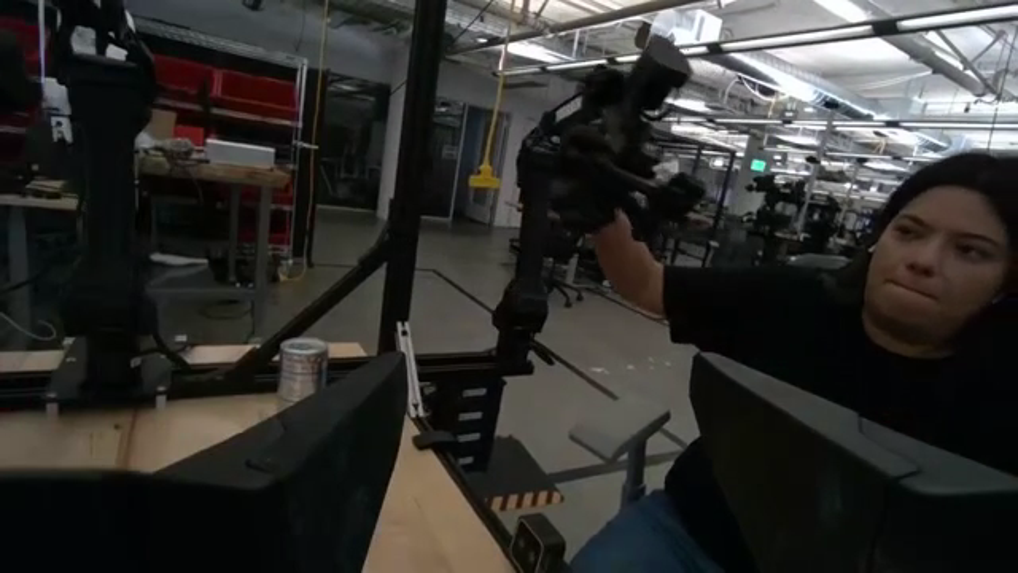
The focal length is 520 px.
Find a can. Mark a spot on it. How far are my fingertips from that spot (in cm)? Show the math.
Where the fingertips would meet: pixel (560, 381), depth ≈ 11.0 cm
Can: pixel (303, 350), depth ≈ 58.3 cm
Ahead = object depth − fingertip depth = 58.3 − 11.0 = 47.3 cm
Right of the fingertips ≈ -24.8 cm
Down from the fingertips ≈ 4.8 cm
Distance = √(ahead² + right² + down²) = √(47.3² + (-24.8)² + 4.8²) = 53.6 cm
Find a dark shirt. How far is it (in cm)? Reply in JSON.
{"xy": [761, 315], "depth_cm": 71.3}
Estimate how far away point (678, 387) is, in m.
3.383
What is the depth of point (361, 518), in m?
0.083
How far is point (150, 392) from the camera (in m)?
0.658
